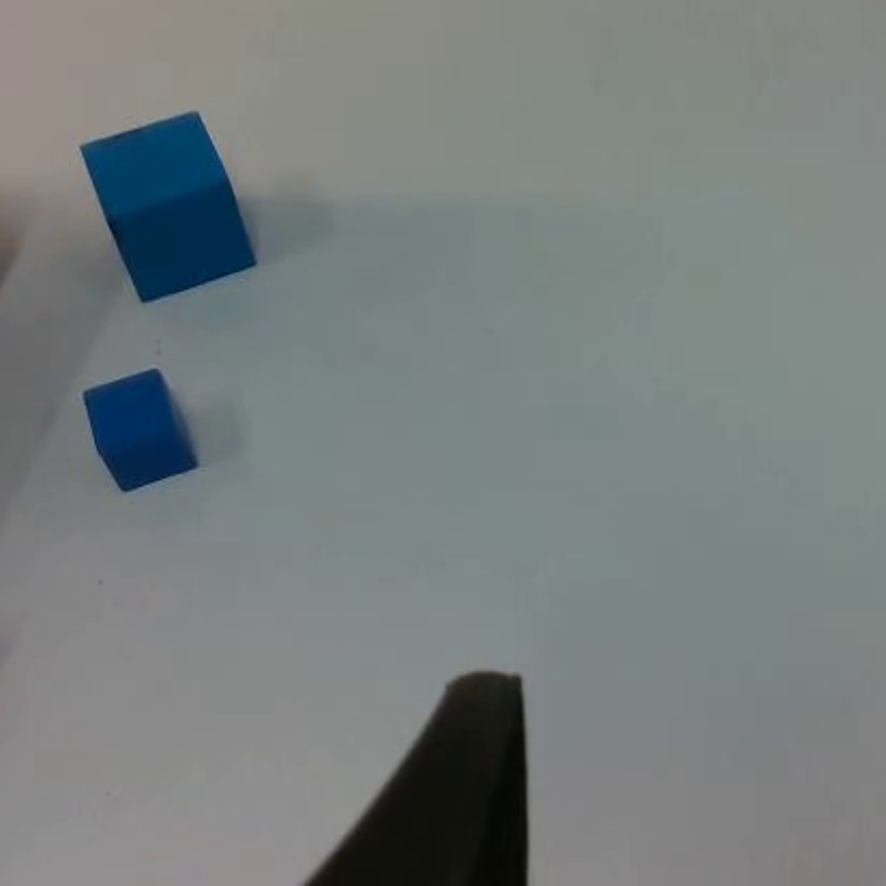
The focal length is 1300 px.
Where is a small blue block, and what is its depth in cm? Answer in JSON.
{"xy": [142, 440], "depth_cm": 46.9}
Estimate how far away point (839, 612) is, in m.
0.438
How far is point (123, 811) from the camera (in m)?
0.404
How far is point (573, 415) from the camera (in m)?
0.497
